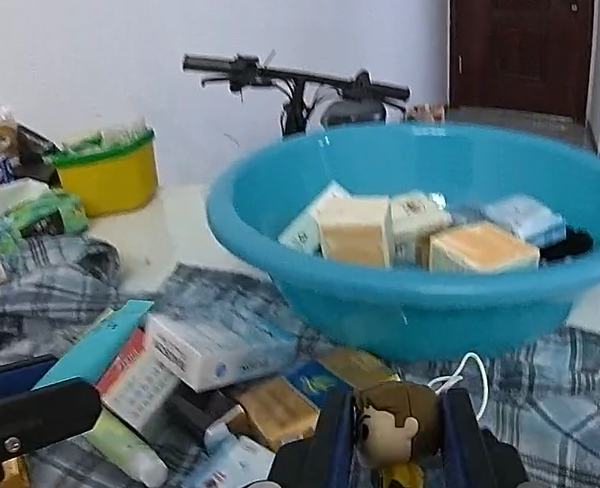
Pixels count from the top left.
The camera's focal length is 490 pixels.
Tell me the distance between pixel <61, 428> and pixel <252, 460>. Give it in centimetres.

They're about 12.3 centimeters apart.

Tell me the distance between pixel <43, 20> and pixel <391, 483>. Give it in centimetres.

They're about 99.9 centimeters apart.

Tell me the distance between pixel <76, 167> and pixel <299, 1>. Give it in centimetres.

They're about 132.4 centimeters apart.

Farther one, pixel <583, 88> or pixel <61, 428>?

Farther: pixel <583, 88>

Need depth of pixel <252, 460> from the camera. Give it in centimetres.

Around 23.3 centimeters.

